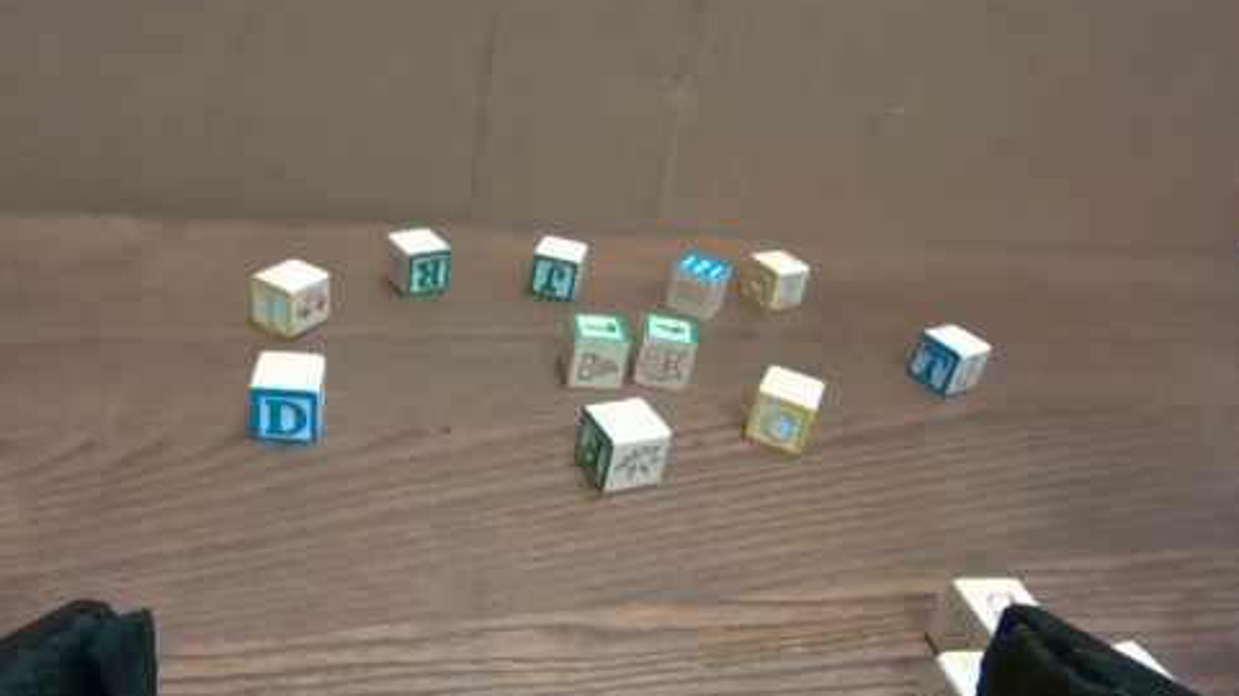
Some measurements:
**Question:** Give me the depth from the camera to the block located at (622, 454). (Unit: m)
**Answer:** 0.37

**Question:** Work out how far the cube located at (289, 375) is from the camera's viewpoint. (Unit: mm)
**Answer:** 376

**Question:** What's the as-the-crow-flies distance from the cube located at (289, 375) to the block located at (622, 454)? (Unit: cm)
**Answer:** 15

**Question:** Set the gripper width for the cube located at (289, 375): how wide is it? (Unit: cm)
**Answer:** 3

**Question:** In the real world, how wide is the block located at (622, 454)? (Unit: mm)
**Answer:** 44

